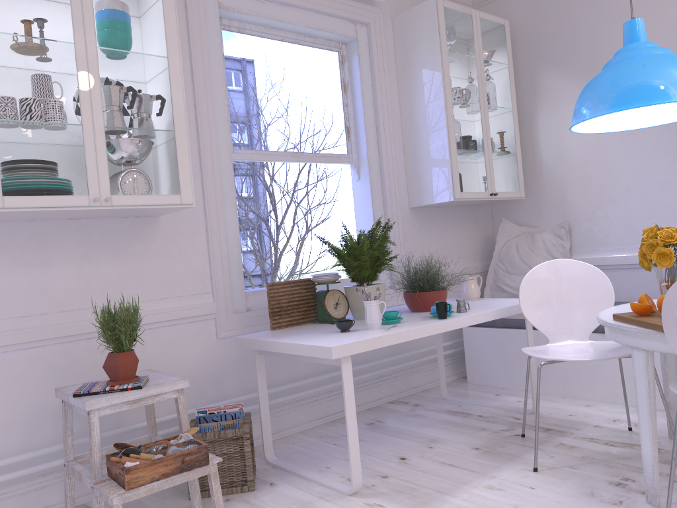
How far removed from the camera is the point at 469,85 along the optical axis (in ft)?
12.9

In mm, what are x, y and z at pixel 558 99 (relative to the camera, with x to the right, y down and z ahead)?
(1559, -1095, 4158)

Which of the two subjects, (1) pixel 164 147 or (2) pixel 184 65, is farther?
(2) pixel 184 65

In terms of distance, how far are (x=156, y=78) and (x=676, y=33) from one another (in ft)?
10.1

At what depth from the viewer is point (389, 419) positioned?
3350 millimetres

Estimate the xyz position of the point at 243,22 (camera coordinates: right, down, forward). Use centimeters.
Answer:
(-55, -135, 343)

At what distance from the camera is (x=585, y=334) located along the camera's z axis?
2.80m

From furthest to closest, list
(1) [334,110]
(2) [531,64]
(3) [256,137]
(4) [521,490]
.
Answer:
1. (2) [531,64]
2. (1) [334,110]
3. (3) [256,137]
4. (4) [521,490]

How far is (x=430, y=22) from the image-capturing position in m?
3.79

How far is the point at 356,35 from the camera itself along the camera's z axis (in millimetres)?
3871

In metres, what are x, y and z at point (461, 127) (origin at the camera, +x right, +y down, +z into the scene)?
(0.80, -0.82, 3.84)

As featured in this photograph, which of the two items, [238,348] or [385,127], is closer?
[238,348]

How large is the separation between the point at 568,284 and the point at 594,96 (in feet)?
3.06

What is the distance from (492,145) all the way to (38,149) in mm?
2892

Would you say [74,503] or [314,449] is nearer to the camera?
[74,503]

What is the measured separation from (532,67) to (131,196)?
316 cm

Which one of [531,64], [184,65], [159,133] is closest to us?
[159,133]

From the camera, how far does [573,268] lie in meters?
2.84

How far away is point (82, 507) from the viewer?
2484 mm

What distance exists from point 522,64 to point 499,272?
5.10 feet

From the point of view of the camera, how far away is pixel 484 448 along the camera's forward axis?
274cm

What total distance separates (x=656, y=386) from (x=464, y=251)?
168cm

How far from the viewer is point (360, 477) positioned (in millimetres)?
2351
